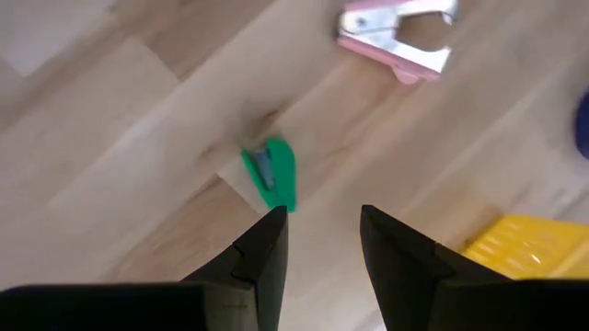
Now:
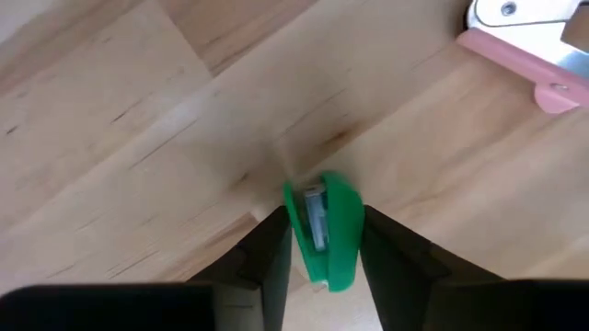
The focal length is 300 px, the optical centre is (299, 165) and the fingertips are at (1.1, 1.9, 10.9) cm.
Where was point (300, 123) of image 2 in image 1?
[245, 106]
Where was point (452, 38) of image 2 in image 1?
[334, 41]
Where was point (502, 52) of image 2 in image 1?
[364, 49]
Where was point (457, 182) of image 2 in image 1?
[357, 137]
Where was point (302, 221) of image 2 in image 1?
[257, 170]
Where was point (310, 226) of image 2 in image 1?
[261, 172]
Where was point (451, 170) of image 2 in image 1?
[351, 129]
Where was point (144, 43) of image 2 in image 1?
[131, 65]
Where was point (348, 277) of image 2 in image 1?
[292, 203]
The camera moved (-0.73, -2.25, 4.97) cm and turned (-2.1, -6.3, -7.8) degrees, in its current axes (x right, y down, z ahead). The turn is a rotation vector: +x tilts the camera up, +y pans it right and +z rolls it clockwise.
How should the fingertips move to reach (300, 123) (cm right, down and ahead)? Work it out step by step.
Match in image 1: (245, 106)
Lens distortion: small
With the camera's turn undone = (245, 106) rotated by (2.1, 6.3, 7.8) degrees = (287, 91)
Parallax in y = 91 - 123 = -32 px
Pixels from centre = 91 - 165 = -74 px
Depth = (focal length * move down - pixels from centre * move ahead) / parallax = (300 * (-2.25) - (-74) * 4.97) / (-32) = (-675 - (-367.78)) / (-32) = -307.22 / (-32) = 9.6 cm
Right of the camera = (x - centre x) * depth / focal length = (300 - 299) * 9.6 / 300 = 0.0 cm
Down from the camera = (y - centre y) * depth / focal length = (123 - 165) * 9.6 / 300 = -1.3 cm
Offset = (right, down, depth) - fingertips = (0.0, -1.3, 9.6) - (1.1, 1.9, 10.9) = (-1.1, -3.2, -1.3) cm
Between the fingers? no
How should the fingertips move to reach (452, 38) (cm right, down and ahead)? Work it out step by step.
Match in image 1: (334, 41)
Lens distortion: small
With the camera's turn undone = (334, 41) rotated by (2.1, 6.3, 7.8) degrees = (387, 33)
Parallax in x = 387 - 452 = -65 px
Pixels from centre = 387 - 299 = 88 px
Depth = (focal length * move right - pixels from centre * move ahead) / parallax = (300 * (-0.73) - 88 * 4.97) / (-65) = (-219 - 437.36) / (-65) = -656.36 / (-65) = 10.1 cm
Right of the camera = (x - centre x) * depth / focal length = (452 - 299) * 10.1 / 300 = 5.2 cm
Down from the camera = (y - centre y) * depth / focal length = (38 - 165) * 10.1 / 300 = -4.3 cm
Offset = (right, down, depth) - fingertips = (5.2, -4.3, 10.1) - (1.1, 1.9, 10.9) = (4.1, -6.2, -0.8) cm
Between the fingers? no
